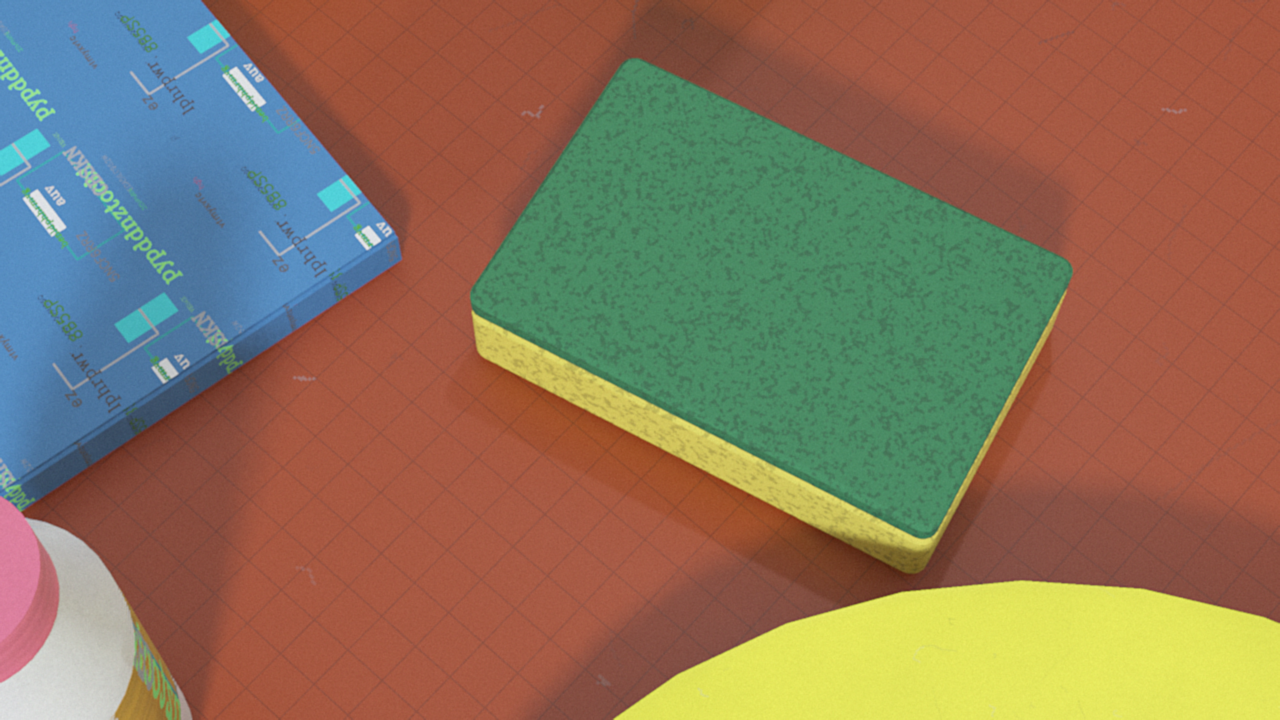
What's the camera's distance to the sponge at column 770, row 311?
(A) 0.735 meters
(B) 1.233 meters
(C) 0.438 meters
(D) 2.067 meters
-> (C)
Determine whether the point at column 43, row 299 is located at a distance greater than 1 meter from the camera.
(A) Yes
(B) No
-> (B)
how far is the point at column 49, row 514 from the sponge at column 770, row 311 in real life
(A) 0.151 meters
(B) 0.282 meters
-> (A)
